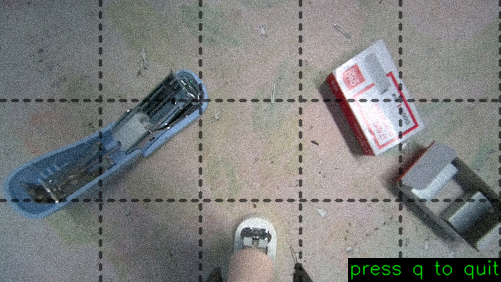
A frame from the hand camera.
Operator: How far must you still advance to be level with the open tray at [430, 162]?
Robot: 3.1cm along the approach axis.
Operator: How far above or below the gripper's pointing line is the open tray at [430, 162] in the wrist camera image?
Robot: Estimate: 4.4cm up.
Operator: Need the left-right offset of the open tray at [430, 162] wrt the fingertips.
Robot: For the open tray at [430, 162]: 9.9cm right.
